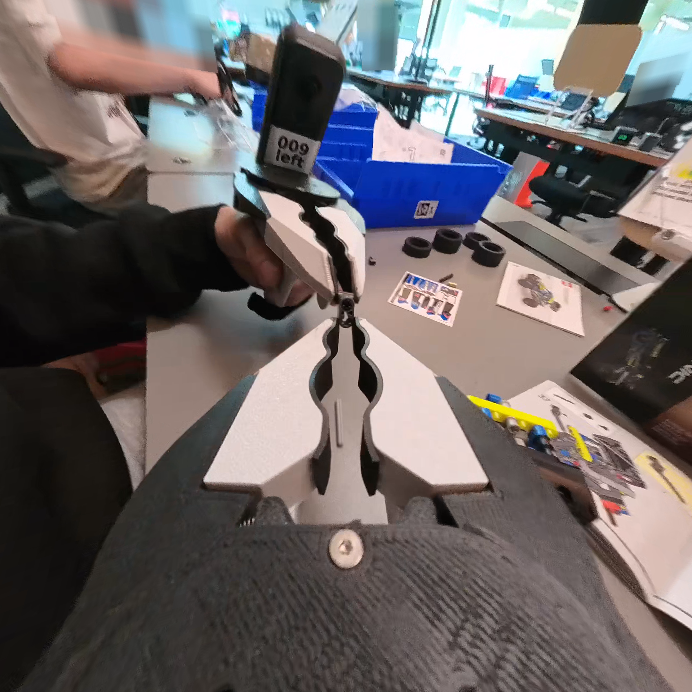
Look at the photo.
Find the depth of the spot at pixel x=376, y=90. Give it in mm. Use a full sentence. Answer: The spot at pixel x=376, y=90 has a depth from the camera of 2810 millimetres.
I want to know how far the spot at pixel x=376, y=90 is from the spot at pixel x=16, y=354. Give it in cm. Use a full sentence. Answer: In the real scene, the spot at pixel x=376, y=90 and the spot at pixel x=16, y=354 are separated by 360.5 centimetres, point to point.
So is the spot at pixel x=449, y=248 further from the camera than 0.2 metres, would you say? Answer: yep
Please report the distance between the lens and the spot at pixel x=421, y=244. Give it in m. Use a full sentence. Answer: Along the camera's viewing axis, the spot at pixel x=421, y=244 is 0.452 metres out.
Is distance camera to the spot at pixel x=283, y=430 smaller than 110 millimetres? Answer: yep
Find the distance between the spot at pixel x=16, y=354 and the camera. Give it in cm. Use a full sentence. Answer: Relative to the camera, the spot at pixel x=16, y=354 sits at a depth of 26.0 centimetres.
